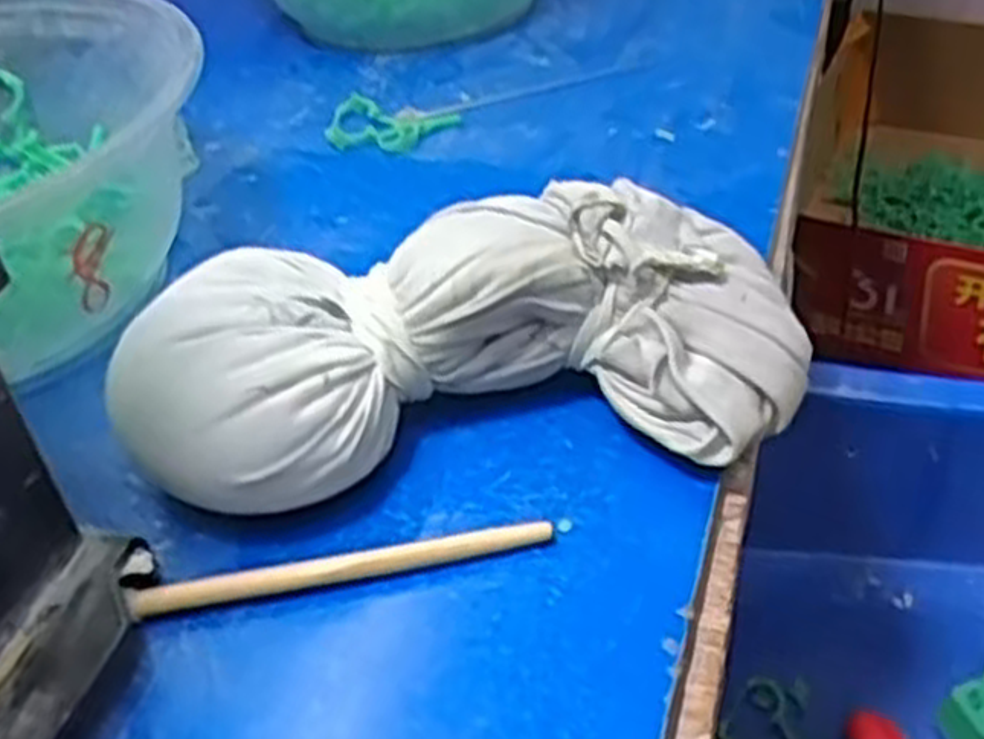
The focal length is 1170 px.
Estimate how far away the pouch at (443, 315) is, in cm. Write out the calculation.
Edges: (106, 382), (797, 314)
Actual size ~ 14.5 cm
Size in pixels = sqrt((797 - 106)**2 + (382 - 314)**2) = 694 px
Depth = focal length * actual size / size in pixels = 1170 * 14.5 / 694 = 24.4 cm
